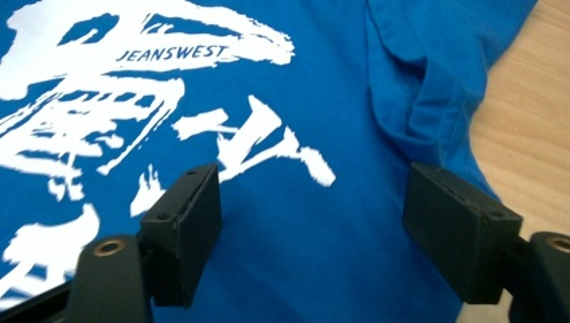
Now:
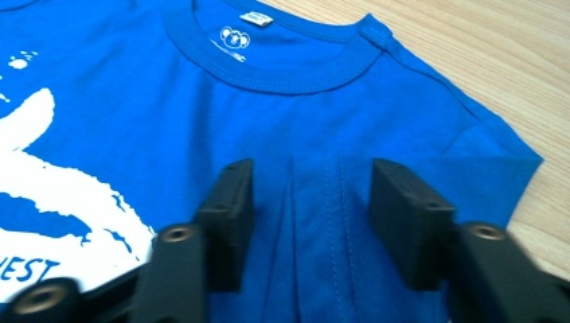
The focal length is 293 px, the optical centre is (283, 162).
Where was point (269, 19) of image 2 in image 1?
out of view
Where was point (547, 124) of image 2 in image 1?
[554, 58]
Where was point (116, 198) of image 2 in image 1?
moved
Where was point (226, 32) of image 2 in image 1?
out of view
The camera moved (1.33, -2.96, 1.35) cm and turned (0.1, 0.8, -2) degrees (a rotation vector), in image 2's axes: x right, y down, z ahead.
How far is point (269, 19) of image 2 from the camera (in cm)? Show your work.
Same point in image 1: out of view, so can't triangulate
Estimated depth ≈ 16.5 cm
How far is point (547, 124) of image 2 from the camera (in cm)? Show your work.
Same point in image 1: (554, 58)
Lens distortion: small
With the camera's turn undone = (554, 58) rotated by (-0.1, -0.8, 2) degrees = (550, 69)
Shift in y = 69 - 124 = -55 px
Pixels from centre = 69 - 162 = -93 px
Depth = (focal length · move down - pixels from centre · move ahead) / shift = (293 · (-2.96) - (-93) · 1.35) / (-55) = (-867.28 - (-125.55)) / (-55) = -741.73 / (-55) = 13.5 cm
